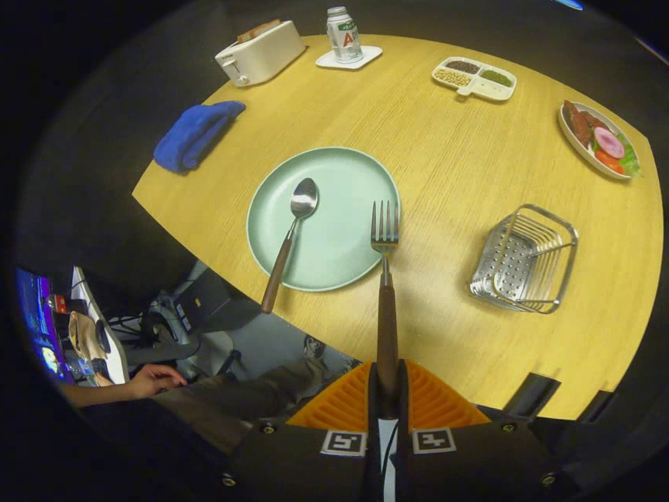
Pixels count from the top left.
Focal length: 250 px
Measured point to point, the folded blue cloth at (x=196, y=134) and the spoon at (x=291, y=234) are 13.1 in apart.
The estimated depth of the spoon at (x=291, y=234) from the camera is 12.8 in.
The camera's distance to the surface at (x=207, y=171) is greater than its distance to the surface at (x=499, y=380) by 8.5 in.
